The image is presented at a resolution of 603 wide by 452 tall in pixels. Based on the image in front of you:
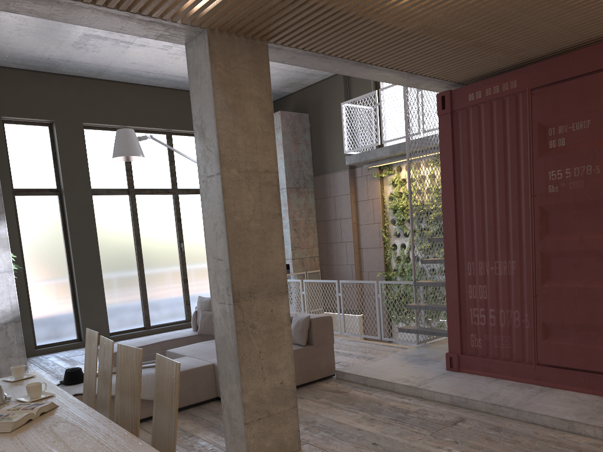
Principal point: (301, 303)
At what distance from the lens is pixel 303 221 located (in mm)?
11697

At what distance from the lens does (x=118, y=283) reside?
1059cm

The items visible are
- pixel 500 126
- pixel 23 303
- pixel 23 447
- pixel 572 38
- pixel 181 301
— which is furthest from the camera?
pixel 181 301

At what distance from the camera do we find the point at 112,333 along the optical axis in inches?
415

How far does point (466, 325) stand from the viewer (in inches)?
228

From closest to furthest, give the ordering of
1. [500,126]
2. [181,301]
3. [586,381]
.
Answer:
[586,381]
[500,126]
[181,301]

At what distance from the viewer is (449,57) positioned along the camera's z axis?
4664 mm

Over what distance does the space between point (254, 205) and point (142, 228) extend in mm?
7604

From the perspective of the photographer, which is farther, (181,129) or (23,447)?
(181,129)

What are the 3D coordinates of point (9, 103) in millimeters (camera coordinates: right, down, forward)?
(-5113, -3505, 9049)

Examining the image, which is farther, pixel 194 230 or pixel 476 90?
pixel 194 230

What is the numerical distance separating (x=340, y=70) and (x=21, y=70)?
7.16 meters

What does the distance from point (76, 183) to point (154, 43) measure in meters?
3.03

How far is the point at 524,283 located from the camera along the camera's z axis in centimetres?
519

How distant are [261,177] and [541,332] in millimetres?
3152

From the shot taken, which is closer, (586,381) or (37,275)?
(586,381)

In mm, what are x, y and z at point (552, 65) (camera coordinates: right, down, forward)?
(2272, -2156, 4672)

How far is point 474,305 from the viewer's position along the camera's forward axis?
5.66 meters

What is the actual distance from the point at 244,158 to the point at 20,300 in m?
7.23

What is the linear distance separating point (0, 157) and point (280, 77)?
18.2 feet

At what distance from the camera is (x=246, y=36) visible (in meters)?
3.80

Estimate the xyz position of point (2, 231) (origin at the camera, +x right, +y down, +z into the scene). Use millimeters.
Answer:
(-4245, -1024, 7320)

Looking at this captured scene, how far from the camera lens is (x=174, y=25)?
11.5ft
